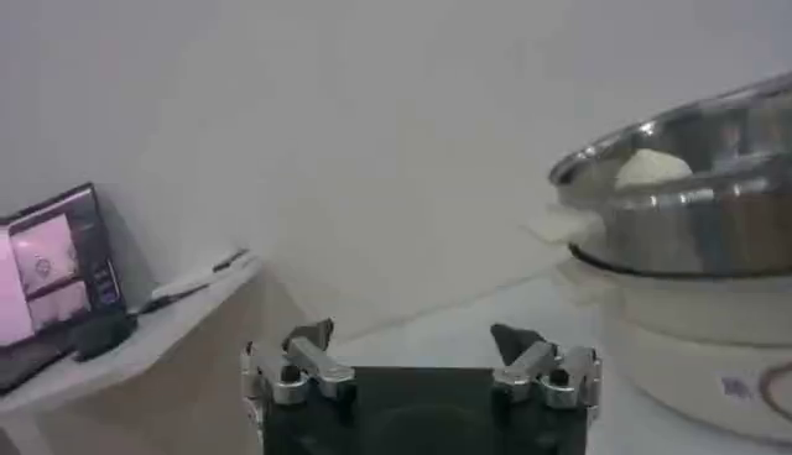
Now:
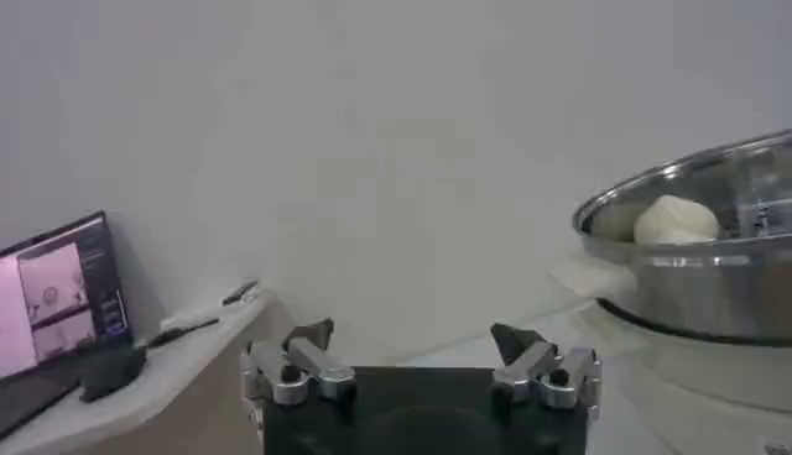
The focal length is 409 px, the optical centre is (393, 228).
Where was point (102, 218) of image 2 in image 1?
[90, 189]
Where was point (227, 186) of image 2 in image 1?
[214, 155]
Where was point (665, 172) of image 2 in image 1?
[642, 129]
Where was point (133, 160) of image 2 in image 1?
[119, 130]
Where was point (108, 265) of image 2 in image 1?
[99, 236]
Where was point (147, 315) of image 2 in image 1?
[139, 284]
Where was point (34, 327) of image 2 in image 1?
[29, 297]
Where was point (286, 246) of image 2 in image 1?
[275, 214]
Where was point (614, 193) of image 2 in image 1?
[592, 150]
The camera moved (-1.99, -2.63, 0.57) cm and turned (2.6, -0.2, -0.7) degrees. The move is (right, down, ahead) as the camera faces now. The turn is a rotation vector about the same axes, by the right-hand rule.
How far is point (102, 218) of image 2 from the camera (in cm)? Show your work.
Match in image 1: (90, 189)
Lens distortion: small
Without the rotation = (90, 189) rotated by (-2.6, 0.2, 0.7) degrees = (94, 204)
Disparity in y = 204 - 218 = -14 px
Pixels from centre = 204 - 228 = -24 px
Depth = (focal length * move down - pixels from centre * move ahead) / disparity = (409 * (-2.63) - (-24) * 0.57) / (-14) = (-1075.67 - (-13.68)) / (-14) = -1061.99 / (-14) = 75.9 cm
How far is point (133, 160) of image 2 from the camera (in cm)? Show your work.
Match in image 1: (119, 130)
Lens distortion: small
Without the rotation = (119, 130) rotated by (-2.6, 0.2, 0.7) degrees = (125, 146)
Disparity in y = 146 - 160 = -14 px
Pixels from centre = 146 - 228 = -82 px
Depth = (focal length * move down - pixels from centre * move ahead) / disparity = (409 * (-2.63) - (-82) * 0.57) / (-14) = (-1075.67 - (-46.74)) / (-14) = -1028.93 / (-14) = 73.5 cm
